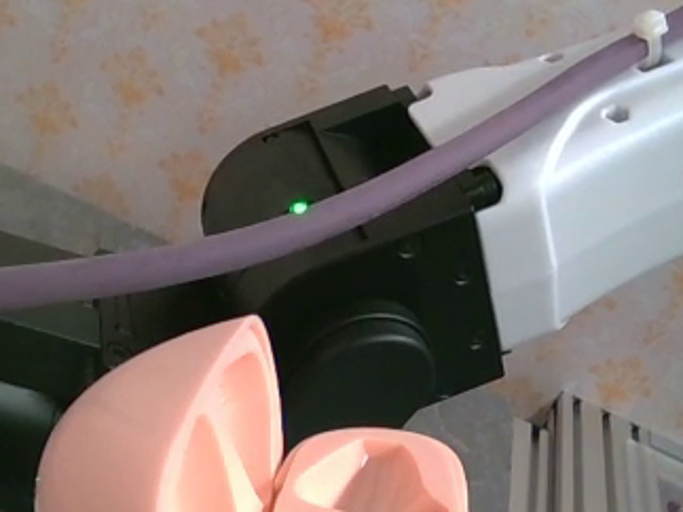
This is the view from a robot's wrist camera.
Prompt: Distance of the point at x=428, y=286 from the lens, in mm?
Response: 194 millimeters

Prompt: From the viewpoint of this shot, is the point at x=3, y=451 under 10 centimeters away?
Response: No

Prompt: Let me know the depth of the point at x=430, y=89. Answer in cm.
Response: 22.8 centimeters

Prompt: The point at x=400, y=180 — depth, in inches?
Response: 7.2 inches

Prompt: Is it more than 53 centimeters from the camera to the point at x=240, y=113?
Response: Yes

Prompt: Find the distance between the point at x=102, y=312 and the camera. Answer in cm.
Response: 20.8 centimeters

